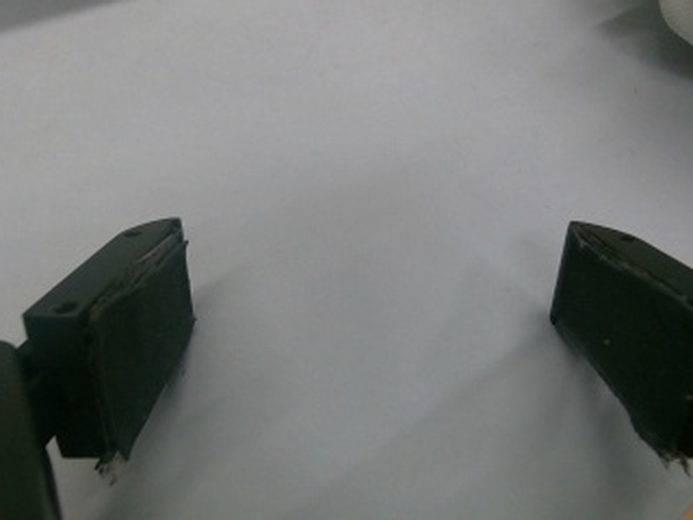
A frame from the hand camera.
Input: The surface at (284, 421) and the surface at (514, 271): which is further from the camera? Answer in a sentence.
Output: I'd go with the surface at (514, 271).
Input: closer to camera: the surface at (596, 315) or the surface at (267, 200)? Tell me briefly.
Output: The surface at (596, 315), it seems.
Input: What depth would a depth sensor at the camera report for the surface at (312, 410) in meters? No need to be exact. Tell me briefly.
Output: Estimated at 0.09m.
Input: Quick one: depth of the surface at (369, 386) in meters? No need to be exact. Tell me briefly.
Output: Around 0.10m.
Input: What's the distance between the surface at (267, 200) and the surface at (83, 466) in meters? No need to be exact. Tell me briefly.
Output: About 0.07m apart.
Input: depth from camera for the surface at (83, 466)
Give it in meters. No need to be exact. Tell me briefly.
Output: Roughly 0.08m.
